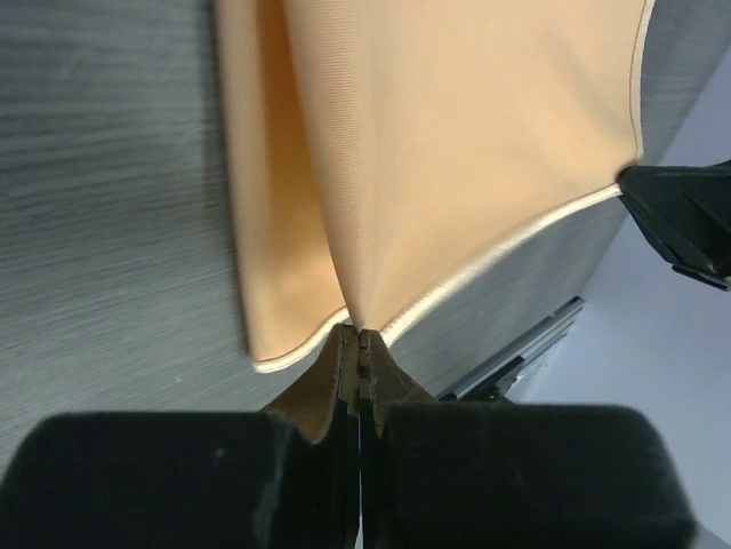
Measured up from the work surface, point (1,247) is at 0 mm.
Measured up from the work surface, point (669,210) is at 85 mm.
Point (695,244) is 107 mm above the work surface.
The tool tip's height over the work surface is 54 mm.
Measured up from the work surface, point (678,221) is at 92 mm.
